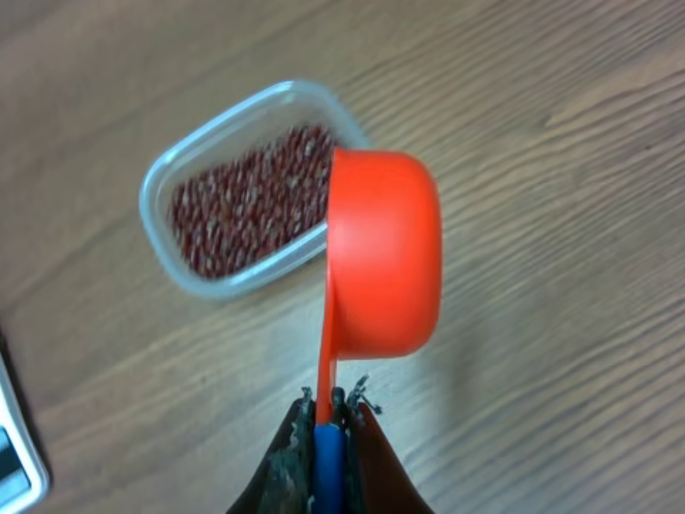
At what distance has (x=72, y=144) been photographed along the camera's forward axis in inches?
16.96

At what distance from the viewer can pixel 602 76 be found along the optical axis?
0.37 m

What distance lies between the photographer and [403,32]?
0.41 metres

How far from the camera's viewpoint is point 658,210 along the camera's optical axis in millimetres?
341

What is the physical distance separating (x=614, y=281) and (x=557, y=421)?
109 millimetres

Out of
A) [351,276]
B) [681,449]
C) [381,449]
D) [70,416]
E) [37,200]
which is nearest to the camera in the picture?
[381,449]

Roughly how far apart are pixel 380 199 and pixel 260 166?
27.2 cm

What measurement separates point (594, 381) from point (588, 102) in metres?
0.22

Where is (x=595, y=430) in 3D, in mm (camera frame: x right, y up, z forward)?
(173, -119, 314)

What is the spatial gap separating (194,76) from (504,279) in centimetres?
32.7

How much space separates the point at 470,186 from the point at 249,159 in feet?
0.57

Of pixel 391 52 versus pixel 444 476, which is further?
pixel 391 52

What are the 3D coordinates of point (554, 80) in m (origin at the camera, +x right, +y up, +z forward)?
(0.173, 0.144, 0.376)

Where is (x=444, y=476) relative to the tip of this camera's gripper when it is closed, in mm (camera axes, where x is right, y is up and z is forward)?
(71, -118, 227)

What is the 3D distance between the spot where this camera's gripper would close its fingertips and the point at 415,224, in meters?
0.04

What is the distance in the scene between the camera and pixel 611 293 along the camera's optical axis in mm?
333

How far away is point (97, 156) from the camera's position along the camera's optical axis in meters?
0.42

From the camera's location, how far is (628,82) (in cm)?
36.7

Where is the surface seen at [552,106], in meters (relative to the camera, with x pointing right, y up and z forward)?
(0.170, 0.121, 0.371)

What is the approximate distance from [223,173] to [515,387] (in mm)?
264

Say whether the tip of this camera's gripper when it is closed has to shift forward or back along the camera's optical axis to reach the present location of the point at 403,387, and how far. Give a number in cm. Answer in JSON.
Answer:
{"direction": "forward", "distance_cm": 24.5}

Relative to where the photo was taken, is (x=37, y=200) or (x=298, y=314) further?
(x=37, y=200)

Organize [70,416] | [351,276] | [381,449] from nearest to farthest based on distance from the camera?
[381,449] < [351,276] < [70,416]

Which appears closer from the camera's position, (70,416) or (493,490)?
(493,490)

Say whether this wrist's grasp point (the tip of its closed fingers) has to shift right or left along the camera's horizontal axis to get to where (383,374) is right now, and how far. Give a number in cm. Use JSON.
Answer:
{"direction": "right", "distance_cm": 3.0}

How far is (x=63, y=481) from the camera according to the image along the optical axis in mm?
361

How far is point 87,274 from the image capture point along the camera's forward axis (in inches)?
15.66
